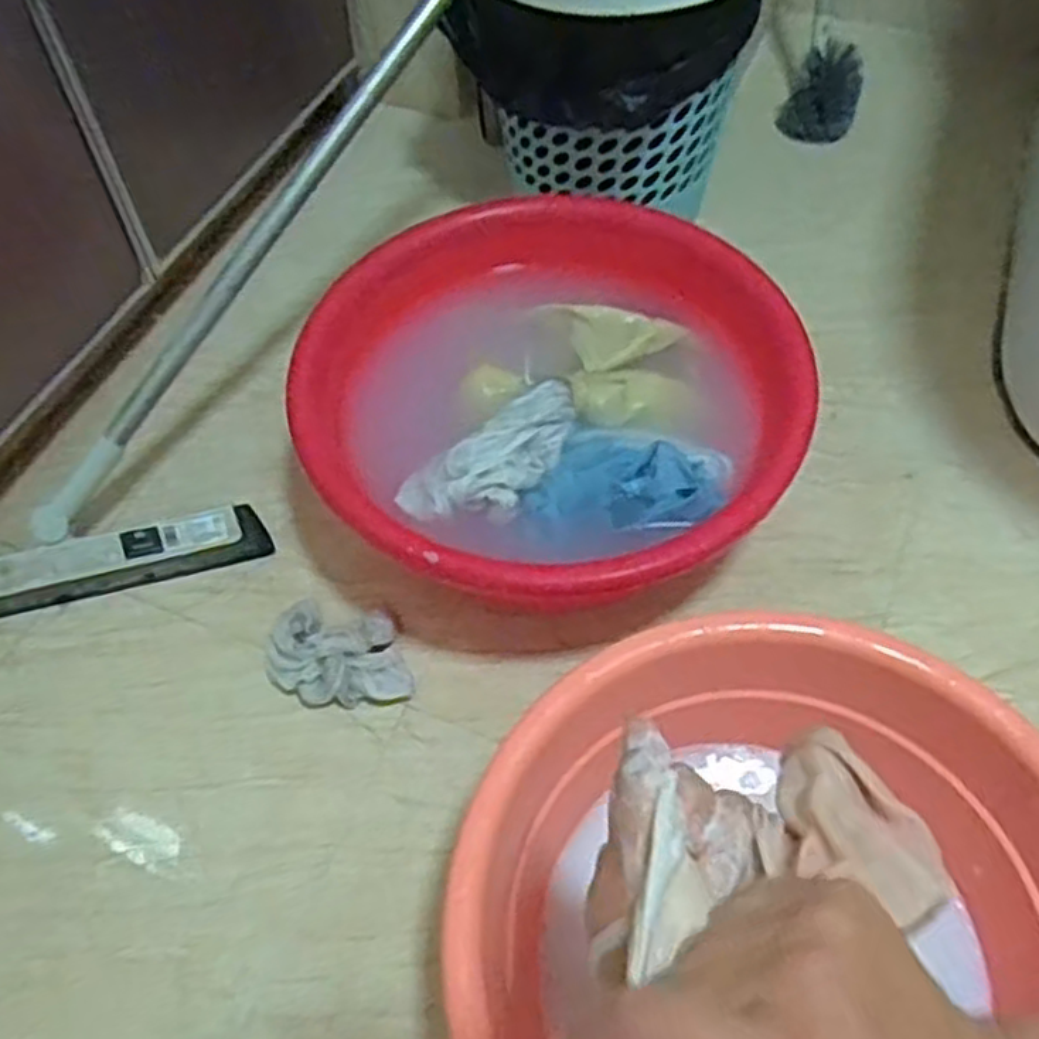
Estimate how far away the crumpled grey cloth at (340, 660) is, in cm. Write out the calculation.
Endpoints: (266, 671), (410, 672)
Physical span ≈ 10.3 cm
Span in the image = √((410 - 266)² + (672 - 671)²) = 144 px
Focal length ≈ 930 px
Depth = focal length × physical span / span in the image = 930 × 10.3 / 144 = 66.5 cm
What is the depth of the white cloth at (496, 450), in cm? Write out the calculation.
Endpoints: (404, 513), (570, 390)
Physical span ≈ 15.0 cm
Span in the image = √((570 - 404)² + (513 - 390)²) = 207 px
Depth = focal length × physical span / span in the image = 930 × 15.0 / 207 = 67.4 cm
